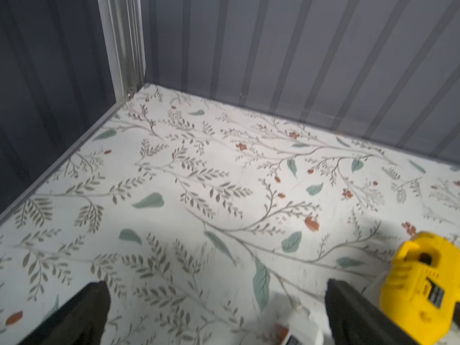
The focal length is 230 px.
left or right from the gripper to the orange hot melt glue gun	Right
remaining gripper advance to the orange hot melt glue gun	44 millimeters
